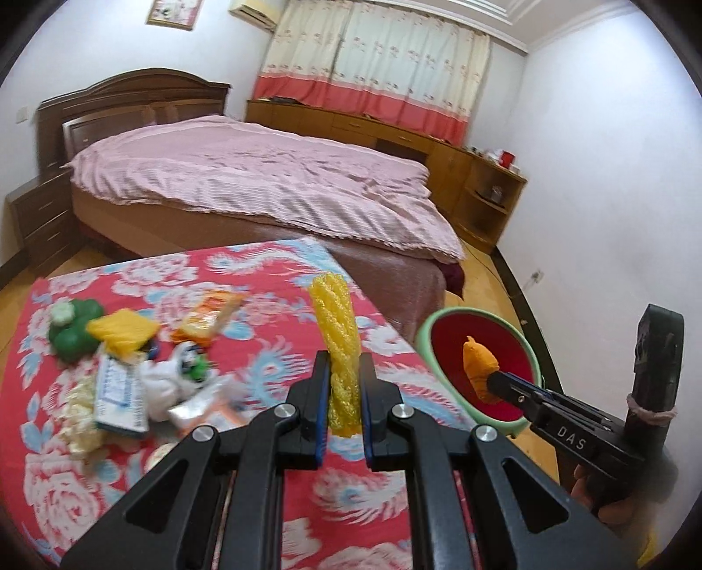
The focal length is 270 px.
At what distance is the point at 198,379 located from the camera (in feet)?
0.67

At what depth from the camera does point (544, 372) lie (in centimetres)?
109.9

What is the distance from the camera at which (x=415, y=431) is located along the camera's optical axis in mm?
65

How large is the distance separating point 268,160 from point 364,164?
0.55 meters

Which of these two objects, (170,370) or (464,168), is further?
(464,168)

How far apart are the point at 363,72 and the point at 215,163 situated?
2575mm

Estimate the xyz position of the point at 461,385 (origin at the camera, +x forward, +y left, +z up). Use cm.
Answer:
(52.1, -24.4, -20.6)

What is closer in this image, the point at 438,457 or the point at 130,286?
the point at 438,457

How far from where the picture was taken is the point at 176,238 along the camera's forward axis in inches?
31.37

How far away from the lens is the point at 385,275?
29.33 inches

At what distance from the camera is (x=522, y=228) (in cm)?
177.4

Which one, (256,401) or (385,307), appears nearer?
(256,401)

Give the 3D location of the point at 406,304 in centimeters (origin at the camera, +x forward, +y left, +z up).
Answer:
(77.4, -17.1, -4.3)

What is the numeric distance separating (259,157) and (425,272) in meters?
1.04

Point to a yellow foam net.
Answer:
[340, 351]

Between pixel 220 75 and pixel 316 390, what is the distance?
3161 mm

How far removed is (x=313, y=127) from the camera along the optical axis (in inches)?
104.34

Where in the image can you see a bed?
(263, 176)

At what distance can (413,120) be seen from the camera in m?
2.66
